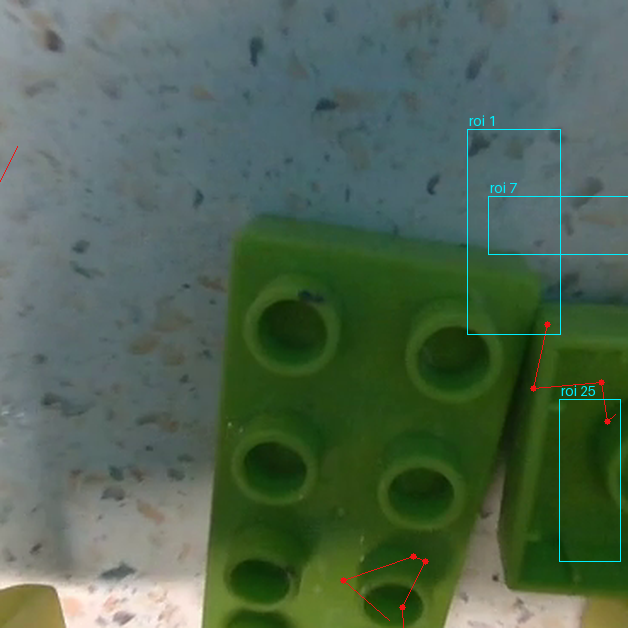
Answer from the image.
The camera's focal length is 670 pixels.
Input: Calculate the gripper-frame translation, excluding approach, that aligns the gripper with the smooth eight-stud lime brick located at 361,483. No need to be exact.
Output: right 0 centimeters; up 3 centimeters
